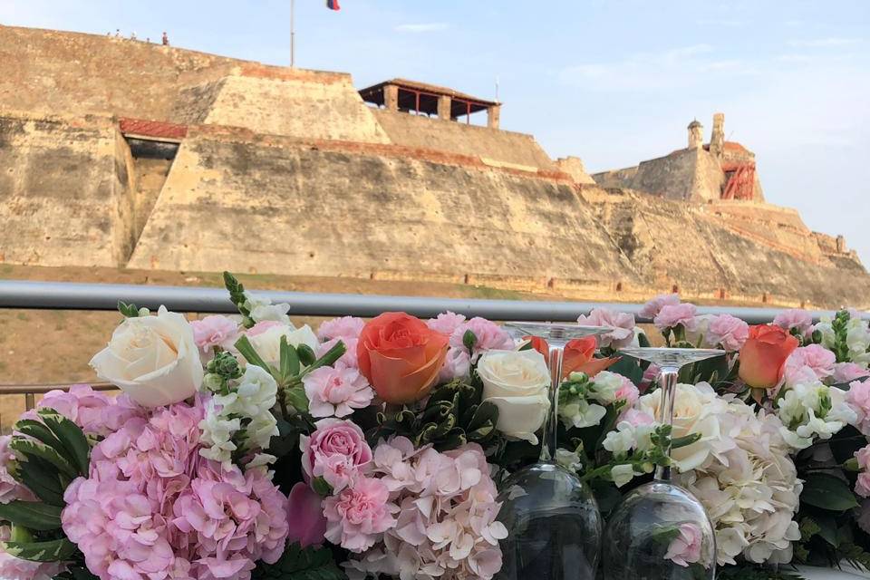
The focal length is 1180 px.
- the orange rose at [575, 355] to the pink carnation at [358, 515] dist: 10.7 inches
- greater camera distance (the white rose at [152, 359], the orange rose at [575, 355]): the orange rose
- shallower of the white hydrangea at [750, 488] and the pink carnation at [358, 515]: the pink carnation
- lens-to-pixel [659, 458] distance: 34.0 inches
- the wine glass stem at [554, 407] depth value: 34.0 inches
- camera range to pixel [471, 433]: 33.4 inches
- estimated depth of pixel [422, 410]: 33.3 inches
- viewer distance to pixel [225, 412]: 29.7 inches
